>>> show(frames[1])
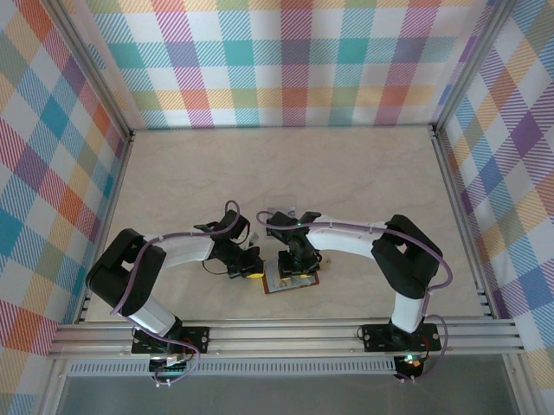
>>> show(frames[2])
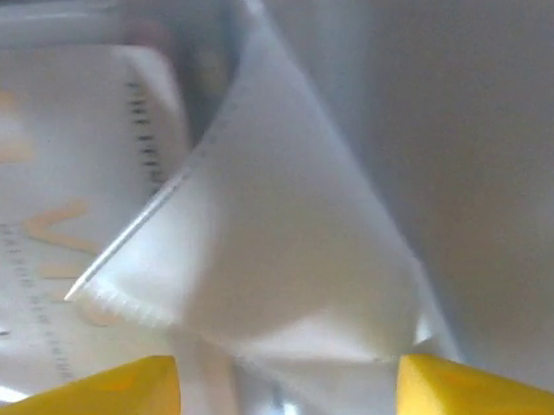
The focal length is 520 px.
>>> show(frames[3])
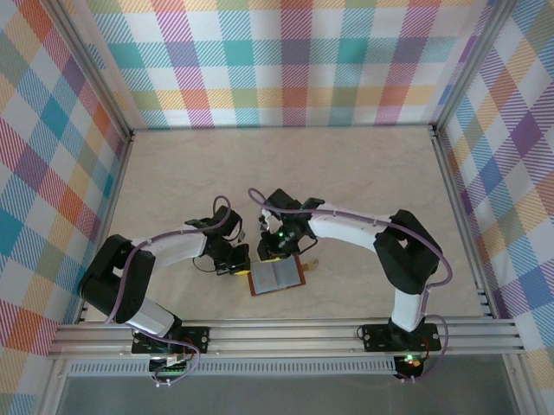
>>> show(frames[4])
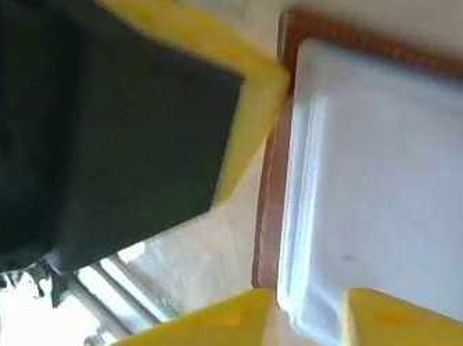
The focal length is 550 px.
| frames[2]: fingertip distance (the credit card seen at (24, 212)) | 6 centimetres |
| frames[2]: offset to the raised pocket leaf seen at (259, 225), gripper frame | Left: 0 centimetres; up: 3 centimetres; forward: 0 centimetres |
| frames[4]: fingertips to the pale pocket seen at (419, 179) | 5 centimetres |
